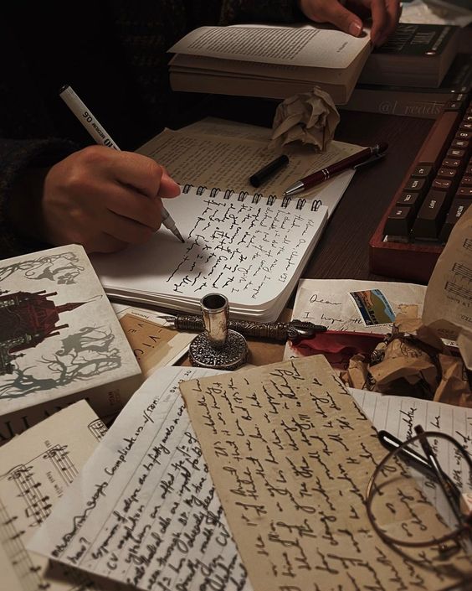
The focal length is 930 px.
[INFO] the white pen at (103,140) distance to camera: 0.634 meters.
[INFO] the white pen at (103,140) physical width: 0.009 meters.
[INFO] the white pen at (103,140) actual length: 0.130 meters.
